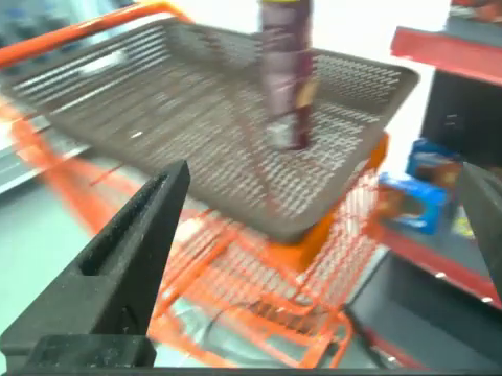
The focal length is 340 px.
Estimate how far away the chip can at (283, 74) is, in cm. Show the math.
True size ≈ 5.7 cm
Edge pixels: (262, 76), (312, 73)
Apparent size = √((312 - 262)² + (76 - 73)²) = 50 px
Depth = focal length × true size / apparent size = 340 × 5.7 / 50 = 38.8 cm
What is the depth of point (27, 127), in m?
0.43
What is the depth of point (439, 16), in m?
0.49
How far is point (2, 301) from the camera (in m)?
1.26
